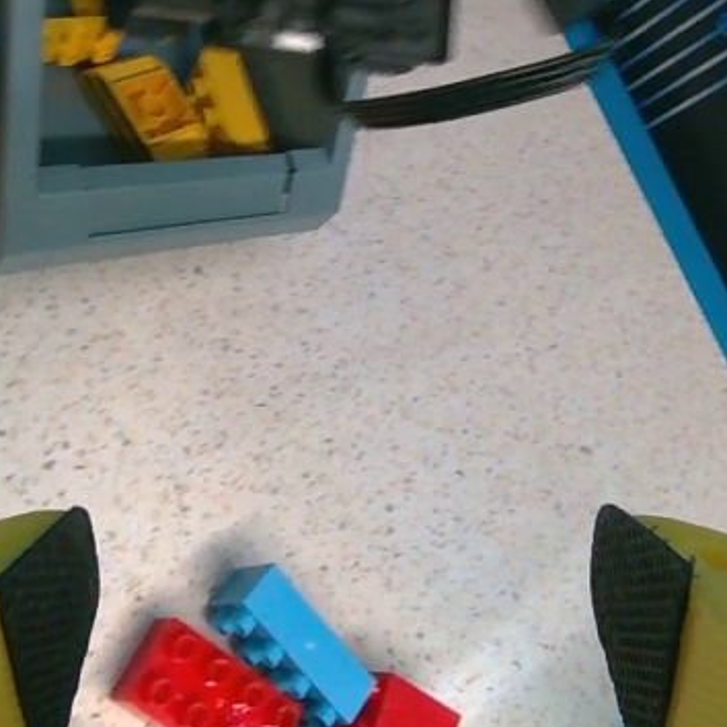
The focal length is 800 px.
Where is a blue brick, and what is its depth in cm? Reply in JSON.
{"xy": [259, 610], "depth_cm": 29.5}
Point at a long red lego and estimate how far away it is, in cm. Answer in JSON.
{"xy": [181, 682], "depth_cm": 28.1}
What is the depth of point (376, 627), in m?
0.353
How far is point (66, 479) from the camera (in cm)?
30.5
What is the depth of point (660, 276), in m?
0.584
